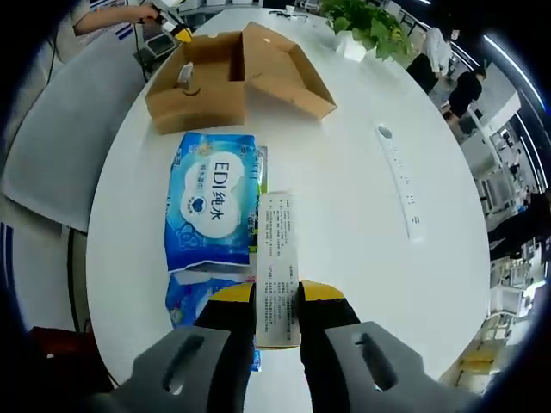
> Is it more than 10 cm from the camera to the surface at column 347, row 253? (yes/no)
yes
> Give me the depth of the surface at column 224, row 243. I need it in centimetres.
18.5 cm
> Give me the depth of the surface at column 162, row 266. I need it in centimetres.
19.1 cm
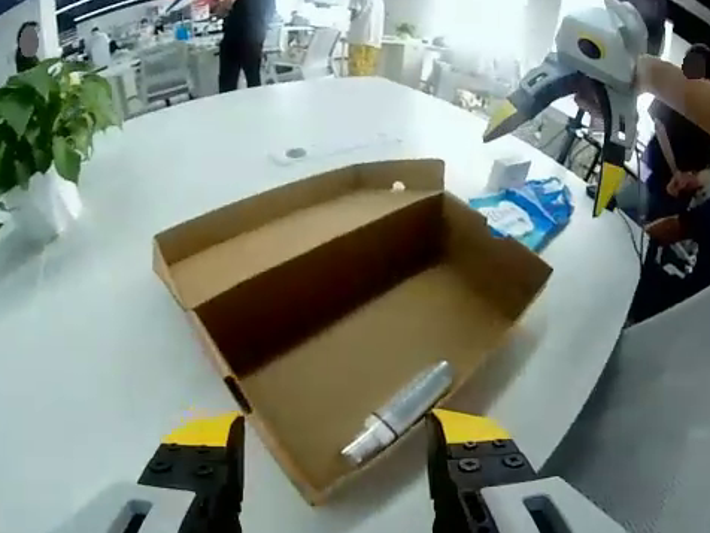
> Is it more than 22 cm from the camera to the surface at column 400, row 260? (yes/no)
yes
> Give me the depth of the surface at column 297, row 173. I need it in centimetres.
50.7 cm
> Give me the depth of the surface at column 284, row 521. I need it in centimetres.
17.5 cm
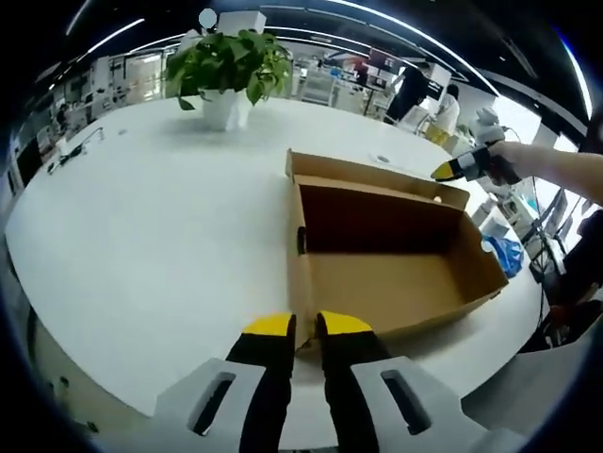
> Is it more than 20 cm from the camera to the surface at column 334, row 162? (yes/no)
yes
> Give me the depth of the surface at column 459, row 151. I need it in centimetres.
318.0 cm
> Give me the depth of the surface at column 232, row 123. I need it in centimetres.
47.6 cm
